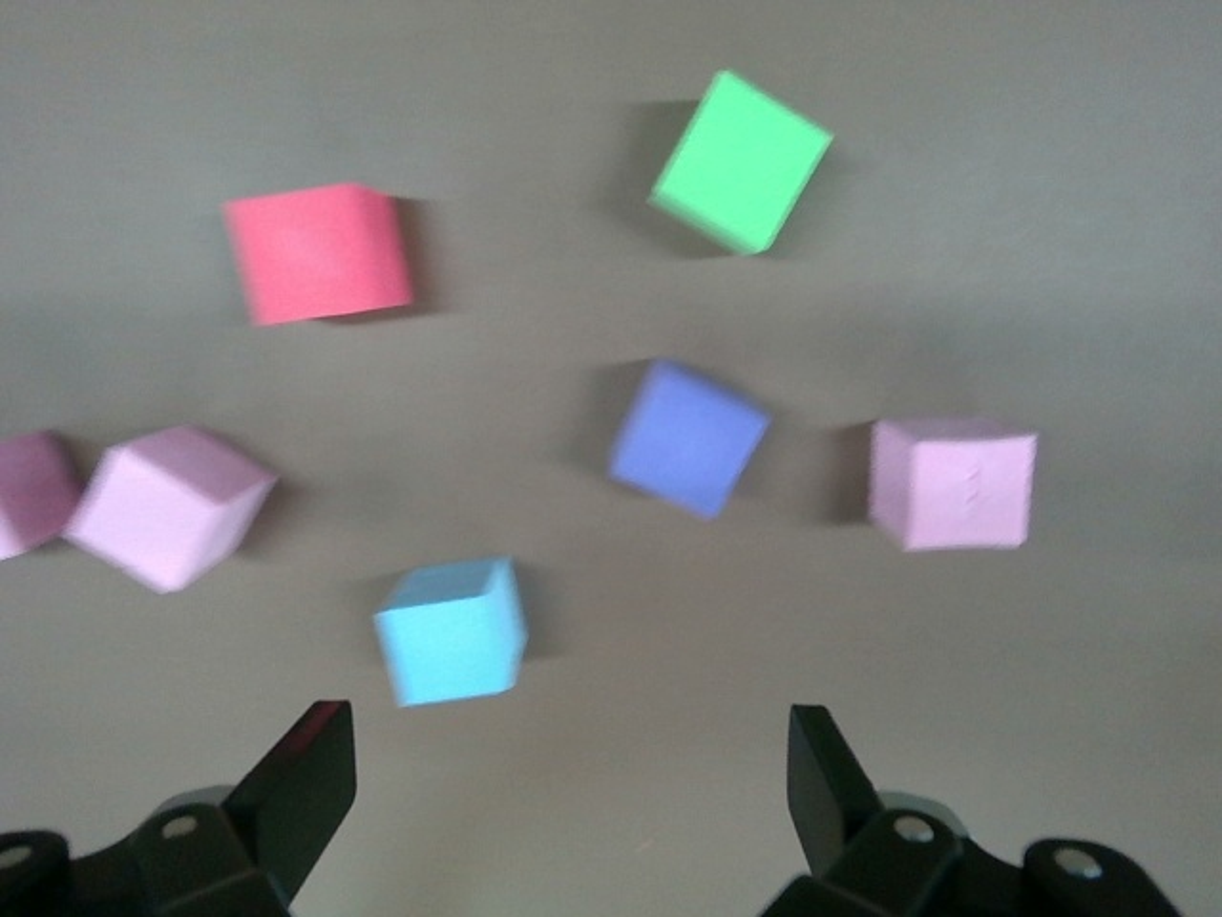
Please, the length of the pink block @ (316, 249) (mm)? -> Approximately 83 mm.
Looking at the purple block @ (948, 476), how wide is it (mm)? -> Approximately 85 mm.
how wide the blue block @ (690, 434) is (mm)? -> Approximately 67 mm.
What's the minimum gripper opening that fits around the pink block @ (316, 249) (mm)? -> Approximately 59 mm.
